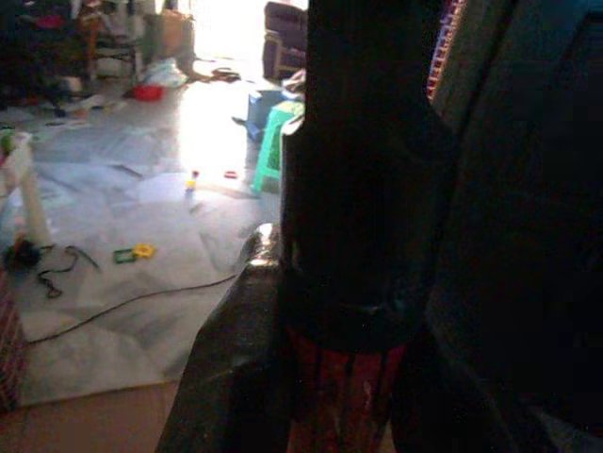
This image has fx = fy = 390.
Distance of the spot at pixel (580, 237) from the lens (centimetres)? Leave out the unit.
86.5
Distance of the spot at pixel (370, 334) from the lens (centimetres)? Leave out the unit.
6.1
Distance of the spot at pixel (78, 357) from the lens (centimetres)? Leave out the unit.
100.3
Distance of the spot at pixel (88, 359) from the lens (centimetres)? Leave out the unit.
100.2
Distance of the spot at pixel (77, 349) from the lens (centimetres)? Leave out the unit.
102.2
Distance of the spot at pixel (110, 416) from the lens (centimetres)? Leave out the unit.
88.5
